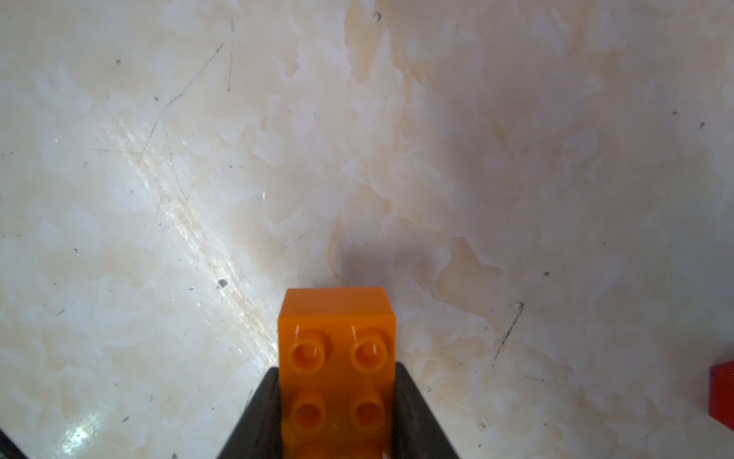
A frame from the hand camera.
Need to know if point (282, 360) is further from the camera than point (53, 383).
No
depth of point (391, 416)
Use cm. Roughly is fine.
Approx. 8 cm
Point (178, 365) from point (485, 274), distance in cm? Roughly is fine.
Approx. 15 cm
